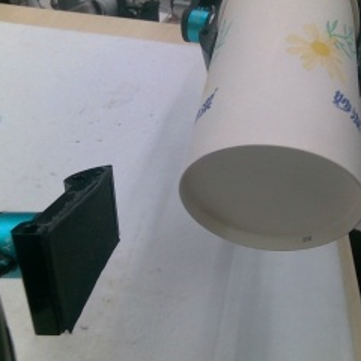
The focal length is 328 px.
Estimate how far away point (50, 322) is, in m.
0.07
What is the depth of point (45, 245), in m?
0.07
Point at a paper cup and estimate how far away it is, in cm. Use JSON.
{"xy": [274, 160], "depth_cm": 8.0}
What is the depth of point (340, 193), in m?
0.09
